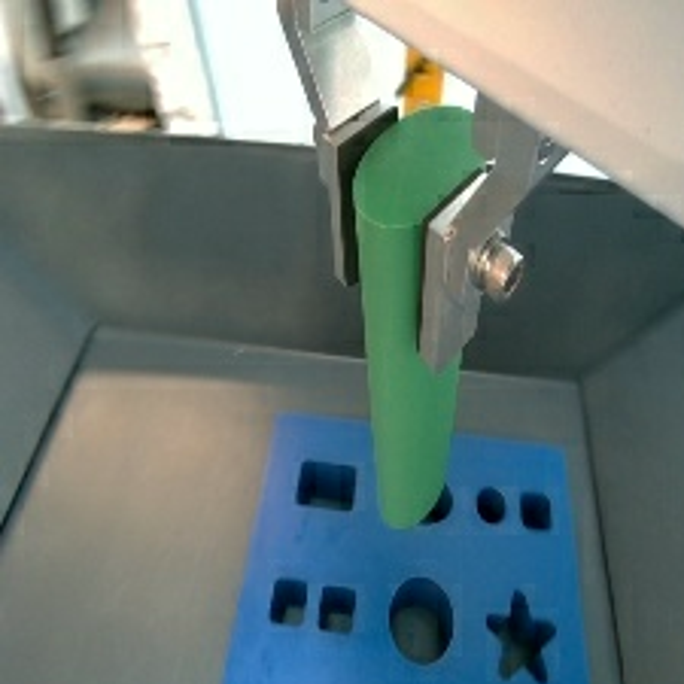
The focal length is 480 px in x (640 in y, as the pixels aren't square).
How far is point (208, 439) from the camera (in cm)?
42.5
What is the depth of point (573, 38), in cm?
6.7
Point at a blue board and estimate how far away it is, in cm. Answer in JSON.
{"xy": [454, 646], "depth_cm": 30.7}
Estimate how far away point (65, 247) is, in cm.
42.4
